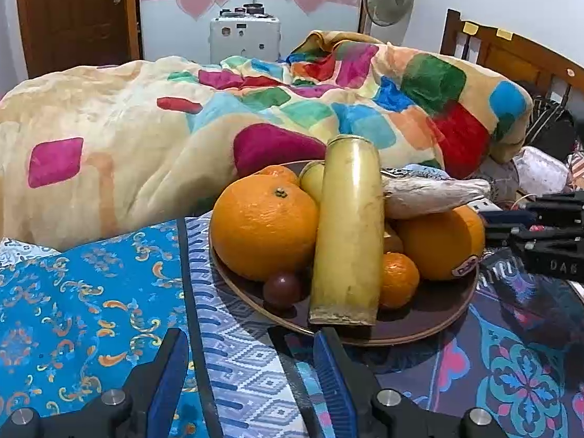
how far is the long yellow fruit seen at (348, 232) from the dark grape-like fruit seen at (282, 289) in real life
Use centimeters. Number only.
4.4
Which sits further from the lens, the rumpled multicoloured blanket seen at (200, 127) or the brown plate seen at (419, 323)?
rumpled multicoloured blanket
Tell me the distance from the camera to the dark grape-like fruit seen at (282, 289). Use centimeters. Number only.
16.1
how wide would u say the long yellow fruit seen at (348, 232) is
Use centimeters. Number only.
3.3
